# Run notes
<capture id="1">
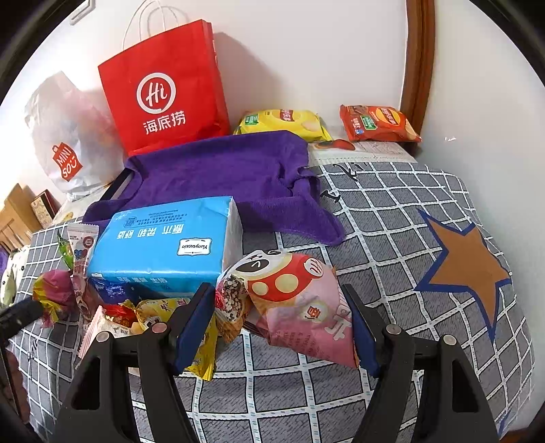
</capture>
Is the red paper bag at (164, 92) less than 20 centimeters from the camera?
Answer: no
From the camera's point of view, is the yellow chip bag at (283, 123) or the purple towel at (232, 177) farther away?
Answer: yellow chip bag
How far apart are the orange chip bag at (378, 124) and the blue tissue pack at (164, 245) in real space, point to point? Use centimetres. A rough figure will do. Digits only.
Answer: 46
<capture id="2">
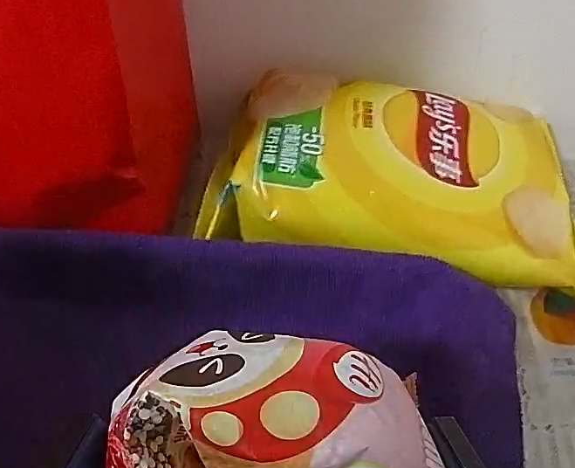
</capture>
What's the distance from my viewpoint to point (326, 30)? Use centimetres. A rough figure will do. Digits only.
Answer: 27
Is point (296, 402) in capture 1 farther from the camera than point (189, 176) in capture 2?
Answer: no
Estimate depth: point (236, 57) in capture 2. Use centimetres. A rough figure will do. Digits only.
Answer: 29
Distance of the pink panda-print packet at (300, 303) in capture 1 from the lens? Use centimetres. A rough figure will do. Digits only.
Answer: 9
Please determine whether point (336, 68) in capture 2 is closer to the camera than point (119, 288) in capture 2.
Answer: no
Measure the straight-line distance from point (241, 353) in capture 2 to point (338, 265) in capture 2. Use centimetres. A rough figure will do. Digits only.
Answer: 11
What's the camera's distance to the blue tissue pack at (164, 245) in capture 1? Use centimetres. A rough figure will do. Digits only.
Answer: 15
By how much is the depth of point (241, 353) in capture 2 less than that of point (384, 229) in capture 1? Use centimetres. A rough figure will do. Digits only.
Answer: 12
